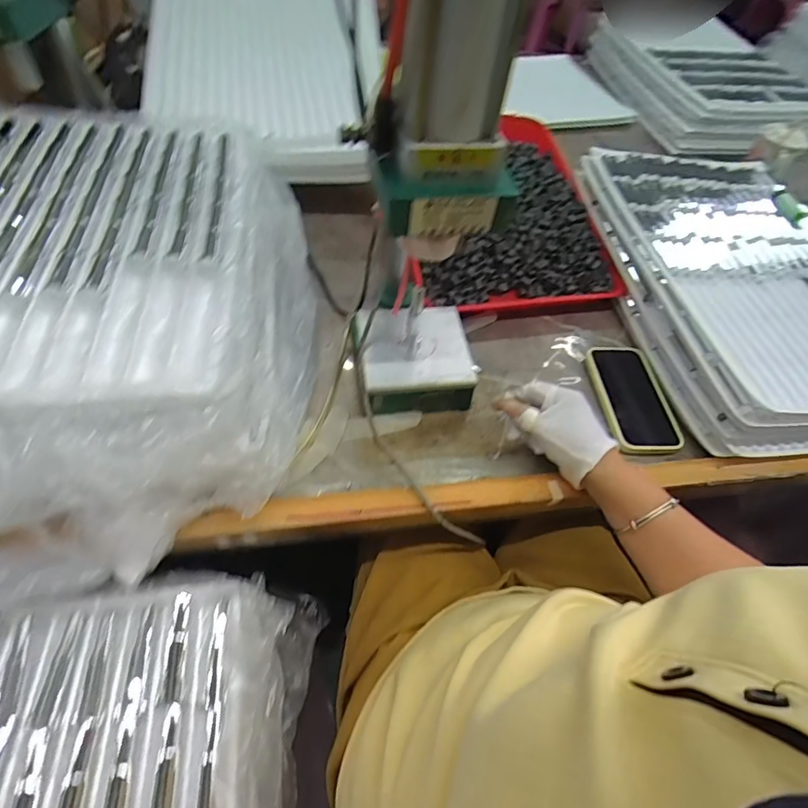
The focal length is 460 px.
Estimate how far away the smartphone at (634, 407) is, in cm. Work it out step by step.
Edges: (604, 347), (658, 454)
True span across the line of sight ≈ 14.7 cm
Span in the image = √((658 - 604)² + (454 - 347)²) = 120 px
Distance from the camera = focal length × true span / span in the image = 460 × 14.7 / 120 = 56.4 cm
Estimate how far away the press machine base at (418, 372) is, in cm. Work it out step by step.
Edges: (360, 360), (473, 361)
True span across the line of sight ≈ 13.2 cm
Span in the image = √((473 - 360)² + (361 - 360)²) = 113 px
Distance from the camera = focal length × true span / span in the image = 460 × 13.2 / 113 = 53.7 cm
